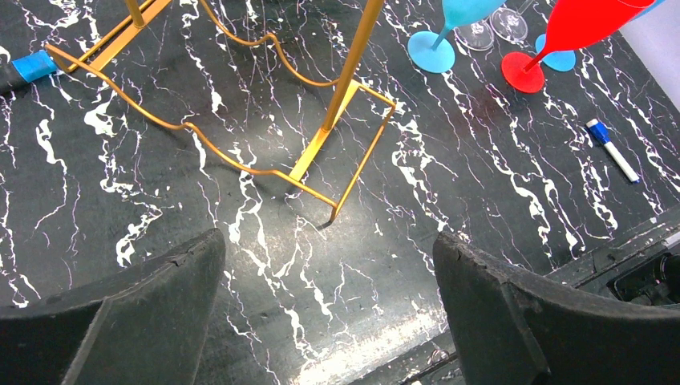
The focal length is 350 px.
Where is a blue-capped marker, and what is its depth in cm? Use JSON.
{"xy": [598, 130], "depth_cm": 51.5}
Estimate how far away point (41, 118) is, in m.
0.363
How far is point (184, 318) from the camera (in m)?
0.109
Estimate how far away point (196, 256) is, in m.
0.117
